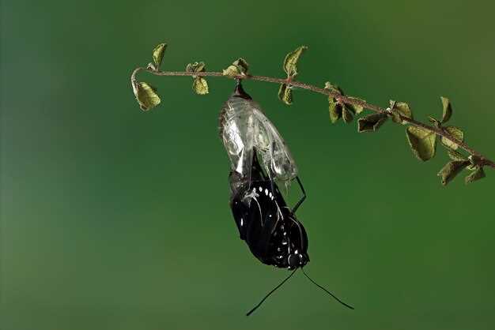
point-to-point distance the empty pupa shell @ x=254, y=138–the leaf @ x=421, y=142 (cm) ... 4.9
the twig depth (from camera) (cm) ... 20.8
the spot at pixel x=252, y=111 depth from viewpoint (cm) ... 23.6
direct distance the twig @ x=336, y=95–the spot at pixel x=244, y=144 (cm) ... 3.9
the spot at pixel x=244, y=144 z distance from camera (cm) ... 23.9
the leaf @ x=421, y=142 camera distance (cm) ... 20.9
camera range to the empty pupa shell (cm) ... 23.8
